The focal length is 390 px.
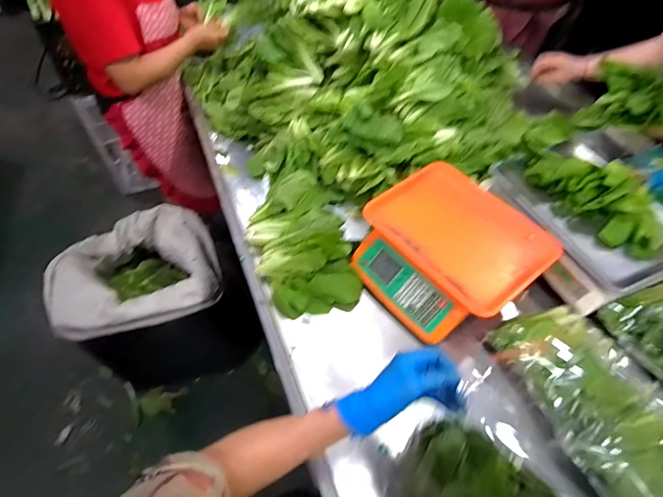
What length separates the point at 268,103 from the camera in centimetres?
103.2

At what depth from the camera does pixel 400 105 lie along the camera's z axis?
3.123 ft

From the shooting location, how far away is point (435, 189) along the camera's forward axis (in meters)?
0.82

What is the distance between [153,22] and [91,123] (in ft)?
3.11

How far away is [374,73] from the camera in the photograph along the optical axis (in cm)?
99.1

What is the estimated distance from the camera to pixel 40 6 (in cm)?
134.1

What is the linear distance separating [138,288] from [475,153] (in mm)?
1102

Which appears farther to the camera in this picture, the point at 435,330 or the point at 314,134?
the point at 314,134

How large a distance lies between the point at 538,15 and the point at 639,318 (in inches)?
48.20

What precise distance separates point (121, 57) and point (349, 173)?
711 millimetres

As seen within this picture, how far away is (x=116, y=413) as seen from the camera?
1.43 meters

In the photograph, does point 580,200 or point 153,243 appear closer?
point 580,200

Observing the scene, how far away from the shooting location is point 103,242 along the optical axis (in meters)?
1.24

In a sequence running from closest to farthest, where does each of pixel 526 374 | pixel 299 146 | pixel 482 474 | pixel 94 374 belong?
pixel 482 474
pixel 526 374
pixel 299 146
pixel 94 374

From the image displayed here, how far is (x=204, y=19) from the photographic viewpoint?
1220 millimetres

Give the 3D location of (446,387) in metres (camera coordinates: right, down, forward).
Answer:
(0.130, 0.160, 0.460)

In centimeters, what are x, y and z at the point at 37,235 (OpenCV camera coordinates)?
(-152.1, -6.8, 188.4)

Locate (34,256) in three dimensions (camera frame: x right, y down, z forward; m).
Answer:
(-1.502, 0.041, 1.837)

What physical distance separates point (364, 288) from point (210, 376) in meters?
1.01

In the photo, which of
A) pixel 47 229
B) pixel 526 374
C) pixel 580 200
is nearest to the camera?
pixel 526 374

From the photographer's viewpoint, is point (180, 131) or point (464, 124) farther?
point (180, 131)

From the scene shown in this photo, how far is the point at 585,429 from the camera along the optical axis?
2.033 ft

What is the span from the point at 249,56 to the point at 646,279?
112.8cm
